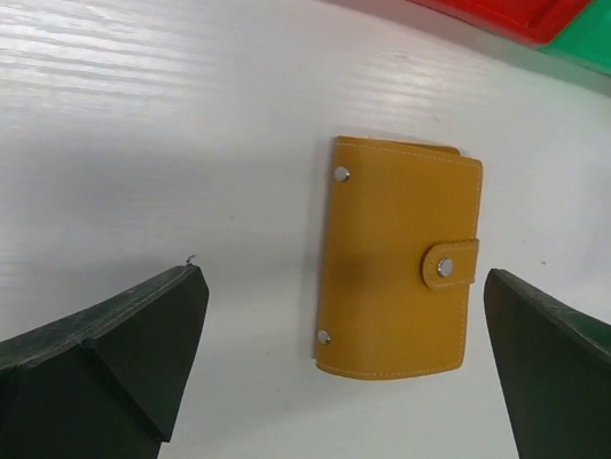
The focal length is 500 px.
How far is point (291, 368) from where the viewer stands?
0.752 ft

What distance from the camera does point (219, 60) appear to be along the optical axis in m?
0.192

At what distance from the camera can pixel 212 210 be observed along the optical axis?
7.92 inches

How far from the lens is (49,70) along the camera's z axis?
171 mm

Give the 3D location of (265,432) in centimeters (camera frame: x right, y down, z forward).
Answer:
(-1.8, 9.2, 23.0)

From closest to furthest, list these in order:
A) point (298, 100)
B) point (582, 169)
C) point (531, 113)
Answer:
1. point (298, 100)
2. point (531, 113)
3. point (582, 169)

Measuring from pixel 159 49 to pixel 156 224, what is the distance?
2.49 inches

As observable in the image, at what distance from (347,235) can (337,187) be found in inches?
0.83

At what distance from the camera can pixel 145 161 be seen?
188mm

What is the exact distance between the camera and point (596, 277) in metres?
0.311

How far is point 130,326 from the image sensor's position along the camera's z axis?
0.107 meters

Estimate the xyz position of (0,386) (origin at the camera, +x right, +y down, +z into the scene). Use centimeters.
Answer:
(-4.1, 2.1, 7.1)

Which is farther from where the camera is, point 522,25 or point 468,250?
point 468,250

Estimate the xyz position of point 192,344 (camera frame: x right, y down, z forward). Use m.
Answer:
(-0.031, 0.032, 0.143)

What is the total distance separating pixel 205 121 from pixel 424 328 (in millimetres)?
132

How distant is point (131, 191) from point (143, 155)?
0.045 ft

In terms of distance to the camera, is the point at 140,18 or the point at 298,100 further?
the point at 298,100

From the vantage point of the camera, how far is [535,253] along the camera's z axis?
282 mm

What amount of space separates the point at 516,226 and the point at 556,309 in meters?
0.185

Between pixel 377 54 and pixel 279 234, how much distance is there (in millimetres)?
91

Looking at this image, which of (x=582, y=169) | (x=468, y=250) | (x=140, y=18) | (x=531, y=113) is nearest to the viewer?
(x=140, y=18)

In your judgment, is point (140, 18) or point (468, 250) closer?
point (140, 18)

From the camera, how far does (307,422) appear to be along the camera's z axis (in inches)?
9.38
